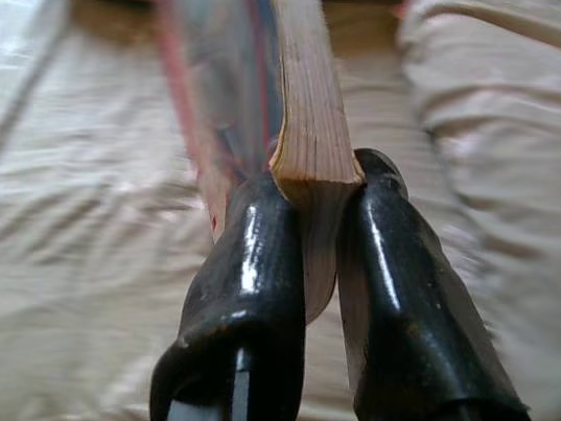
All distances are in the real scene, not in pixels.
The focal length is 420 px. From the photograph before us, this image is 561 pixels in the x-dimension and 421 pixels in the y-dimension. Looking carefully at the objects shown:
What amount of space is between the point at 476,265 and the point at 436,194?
3.85 inches

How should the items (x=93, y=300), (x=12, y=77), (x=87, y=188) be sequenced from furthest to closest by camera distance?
(x=12, y=77), (x=87, y=188), (x=93, y=300)

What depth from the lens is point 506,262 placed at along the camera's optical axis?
0.359 meters

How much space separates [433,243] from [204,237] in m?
0.396

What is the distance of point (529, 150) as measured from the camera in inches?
14.97

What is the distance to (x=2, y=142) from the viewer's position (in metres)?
0.541

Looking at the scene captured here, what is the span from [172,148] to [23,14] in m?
0.439

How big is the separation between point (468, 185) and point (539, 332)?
6.34 inches

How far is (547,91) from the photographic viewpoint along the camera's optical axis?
1.358 feet

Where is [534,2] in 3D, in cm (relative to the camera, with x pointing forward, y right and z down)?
(51.7, 32.3, -26.5)

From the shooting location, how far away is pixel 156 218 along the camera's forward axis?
0.462 m

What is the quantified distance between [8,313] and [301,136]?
0.435 m

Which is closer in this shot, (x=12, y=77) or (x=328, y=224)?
(x=328, y=224)

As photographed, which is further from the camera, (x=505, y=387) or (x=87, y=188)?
(x=87, y=188)

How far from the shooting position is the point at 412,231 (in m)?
0.064

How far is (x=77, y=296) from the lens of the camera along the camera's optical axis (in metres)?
0.414

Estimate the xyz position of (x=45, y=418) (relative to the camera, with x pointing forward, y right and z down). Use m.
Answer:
(0.354, -0.196, 0.174)

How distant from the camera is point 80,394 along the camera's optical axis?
0.362m

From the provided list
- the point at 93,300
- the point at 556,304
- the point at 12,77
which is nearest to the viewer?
the point at 556,304

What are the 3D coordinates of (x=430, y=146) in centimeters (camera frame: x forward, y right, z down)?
(51.9, 18.9, -8.1)

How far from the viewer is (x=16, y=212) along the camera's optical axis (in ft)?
1.550

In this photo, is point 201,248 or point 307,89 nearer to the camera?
point 307,89

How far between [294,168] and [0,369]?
41.9 cm
